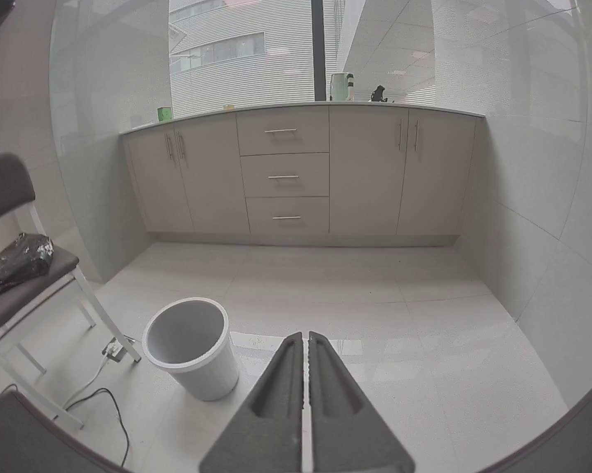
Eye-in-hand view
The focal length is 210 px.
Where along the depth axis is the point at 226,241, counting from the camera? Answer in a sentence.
From the viewpoint of this photo, the point at 226,241 is 134.1 centimetres away.
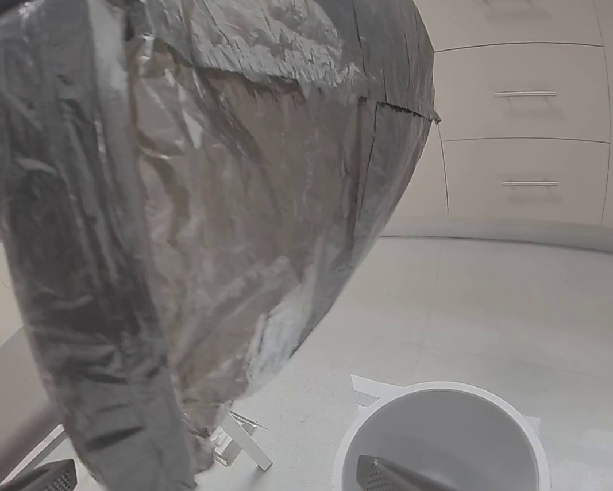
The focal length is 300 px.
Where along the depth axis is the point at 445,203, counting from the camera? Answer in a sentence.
From the viewpoint of this photo, the point at 445,203 is 89.4 centimetres away.
